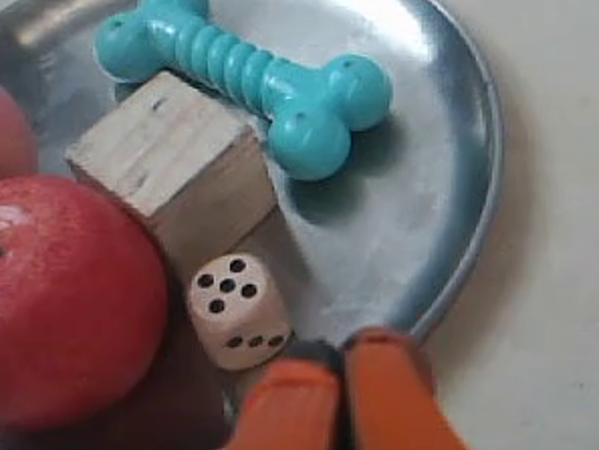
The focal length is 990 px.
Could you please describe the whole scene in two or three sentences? A shiny metal plate rests on a pale surface and holds a bone-shaped toy, a wooden block, a die and a round red object, with part of another reddish item at the left edge. The tips of an orange and black gripper reach in from the bottom of the view.
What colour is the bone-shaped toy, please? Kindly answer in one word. Turquoise
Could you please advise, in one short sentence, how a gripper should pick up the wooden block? Grip it gently but firmly on two opposite flat sides and lift it straight up.
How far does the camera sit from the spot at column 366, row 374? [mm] I'd estimate 107 mm.
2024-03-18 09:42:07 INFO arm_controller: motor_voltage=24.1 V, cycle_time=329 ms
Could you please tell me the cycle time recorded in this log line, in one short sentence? The recorded cycle time is 329 ms.
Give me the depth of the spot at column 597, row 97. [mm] About 386 mm from the camera.
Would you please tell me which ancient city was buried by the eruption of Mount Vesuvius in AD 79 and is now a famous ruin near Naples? Pompeii (Herculaneum was buried too)
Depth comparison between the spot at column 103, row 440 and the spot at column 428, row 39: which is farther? the spot at column 428, row 39
